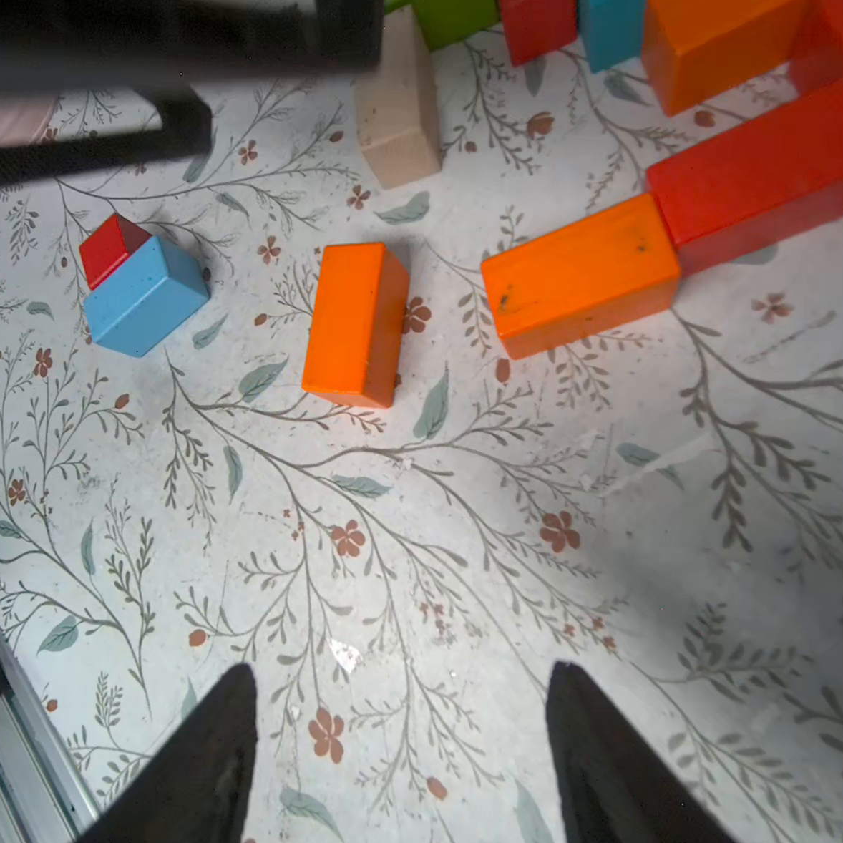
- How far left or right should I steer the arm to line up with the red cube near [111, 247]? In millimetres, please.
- Best guess: 159 mm left.
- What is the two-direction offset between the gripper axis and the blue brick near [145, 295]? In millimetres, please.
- Shift 133 mm left and 32 mm up.
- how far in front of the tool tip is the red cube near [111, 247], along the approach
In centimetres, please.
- 20.2 cm along the approach axis.
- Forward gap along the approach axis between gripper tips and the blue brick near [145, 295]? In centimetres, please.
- I'd say 17.8 cm.
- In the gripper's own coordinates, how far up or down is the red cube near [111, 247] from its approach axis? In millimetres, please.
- Move 50 mm up.
